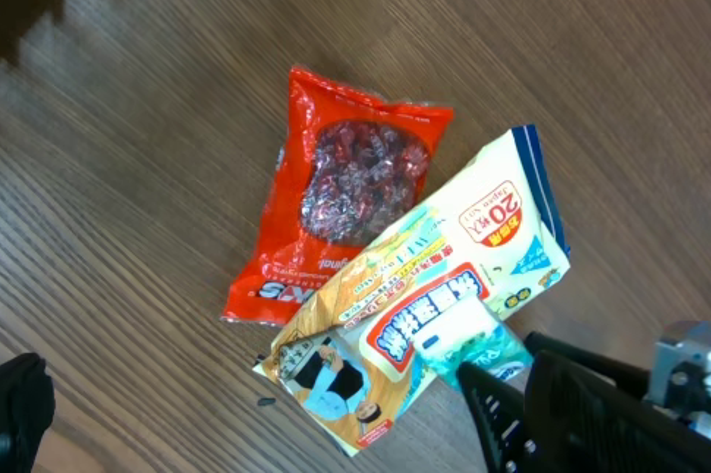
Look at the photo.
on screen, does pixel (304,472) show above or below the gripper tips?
Pixel (304,472) appears below the gripper tips in the photo.
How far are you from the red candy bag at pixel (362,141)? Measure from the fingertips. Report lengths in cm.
Around 20.1 centimetres to the red candy bag at pixel (362,141).
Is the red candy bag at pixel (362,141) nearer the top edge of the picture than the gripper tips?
Yes.
